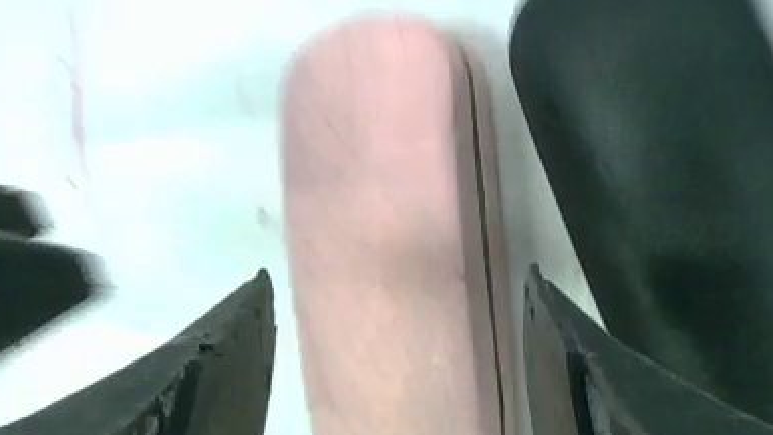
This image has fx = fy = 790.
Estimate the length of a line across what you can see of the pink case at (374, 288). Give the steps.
True span ≈ 6.5 cm
Endpoints: (294, 296), (504, 277)
Apparent span = √((504 − 294)² + (296 − 277)²) = 211 px
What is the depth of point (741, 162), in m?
0.17
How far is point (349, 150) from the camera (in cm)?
22.4
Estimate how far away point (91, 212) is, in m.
0.34
